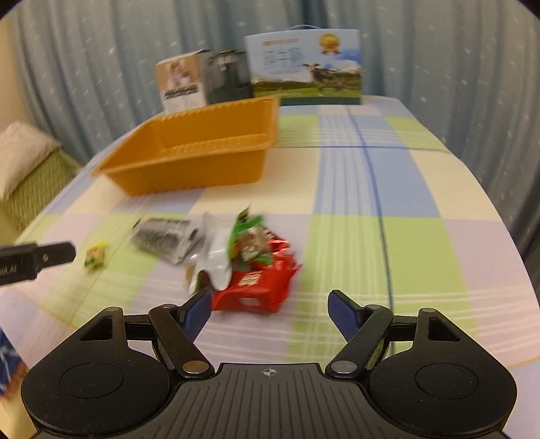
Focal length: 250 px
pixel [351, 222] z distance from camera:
246 mm.
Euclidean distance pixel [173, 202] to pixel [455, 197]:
367 mm.
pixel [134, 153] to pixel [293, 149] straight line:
273 mm.
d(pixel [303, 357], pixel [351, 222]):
144 mm.
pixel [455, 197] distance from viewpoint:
252 mm.
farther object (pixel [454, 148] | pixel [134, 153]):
Pixel [454, 148].
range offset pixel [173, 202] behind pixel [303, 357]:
161 mm.
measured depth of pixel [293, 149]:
384 mm.
